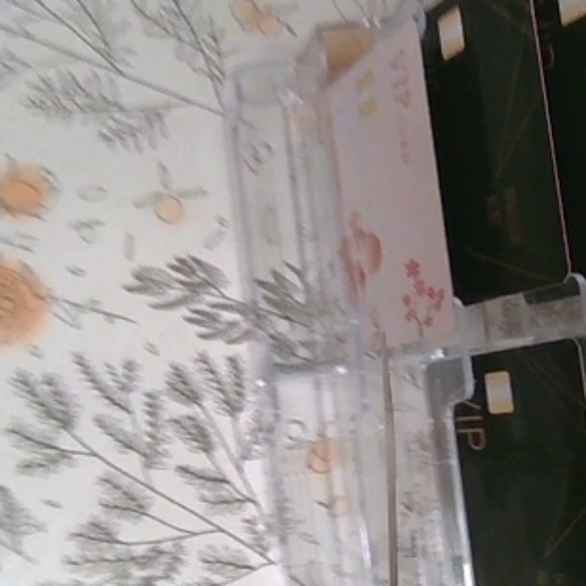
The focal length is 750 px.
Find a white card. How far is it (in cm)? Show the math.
Location: (390, 183)
Opposite edges: (368, 53), (407, 344)
Span in the image = √((407 - 368)² + (344 - 53)²) = 294 px
Actual span ≈ 8.6 cm
Depth = focal length · actual span / span in the image = 750 · 8.6 / 294 = 21.9 cm
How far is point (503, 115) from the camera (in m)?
0.192
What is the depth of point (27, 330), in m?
0.246
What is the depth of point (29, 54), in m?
0.252
